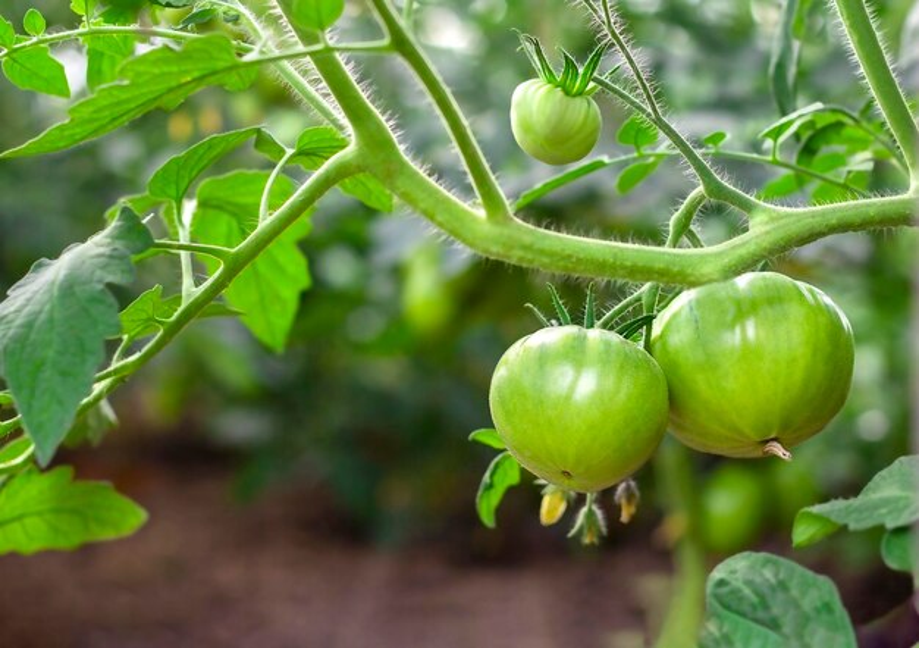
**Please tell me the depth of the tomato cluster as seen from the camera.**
59.6 centimetres

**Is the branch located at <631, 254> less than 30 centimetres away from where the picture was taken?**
nope

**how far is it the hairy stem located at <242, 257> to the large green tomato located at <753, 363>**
17.4 centimetres

